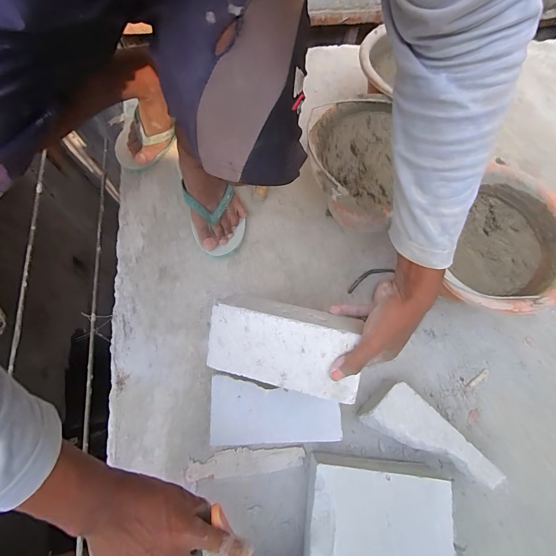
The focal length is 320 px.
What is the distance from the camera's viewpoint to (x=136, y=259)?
640mm

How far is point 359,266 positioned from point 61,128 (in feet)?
1.790

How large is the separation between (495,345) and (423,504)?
320 millimetres

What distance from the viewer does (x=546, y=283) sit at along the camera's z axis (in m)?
0.500

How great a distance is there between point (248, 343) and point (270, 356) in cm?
3.2

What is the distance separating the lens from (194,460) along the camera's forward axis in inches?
20.77

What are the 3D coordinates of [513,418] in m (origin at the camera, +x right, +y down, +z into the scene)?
(0.416, 0.247, 0.564)

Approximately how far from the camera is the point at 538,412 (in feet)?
1.869

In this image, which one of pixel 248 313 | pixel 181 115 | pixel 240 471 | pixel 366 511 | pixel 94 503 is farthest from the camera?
pixel 240 471

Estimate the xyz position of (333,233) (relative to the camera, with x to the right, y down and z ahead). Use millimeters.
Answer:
(116, -93, 669)

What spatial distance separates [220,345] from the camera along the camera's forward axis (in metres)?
0.420

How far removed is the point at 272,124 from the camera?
0.258m

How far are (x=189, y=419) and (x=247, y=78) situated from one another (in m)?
0.521

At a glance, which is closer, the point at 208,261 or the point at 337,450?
the point at 337,450

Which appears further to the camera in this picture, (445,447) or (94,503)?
(445,447)

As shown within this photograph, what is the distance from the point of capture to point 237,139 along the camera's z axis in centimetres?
25.5

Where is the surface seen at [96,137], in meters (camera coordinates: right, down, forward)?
(-1.295, -1.003, 2.277)

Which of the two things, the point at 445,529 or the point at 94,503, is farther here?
the point at 445,529

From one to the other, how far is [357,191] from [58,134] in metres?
0.460

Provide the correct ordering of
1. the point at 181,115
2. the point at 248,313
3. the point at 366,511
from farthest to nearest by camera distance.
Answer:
the point at 366,511 → the point at 248,313 → the point at 181,115

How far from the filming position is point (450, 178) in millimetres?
287

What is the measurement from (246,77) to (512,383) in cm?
66.3

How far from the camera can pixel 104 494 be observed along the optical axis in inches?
11.96
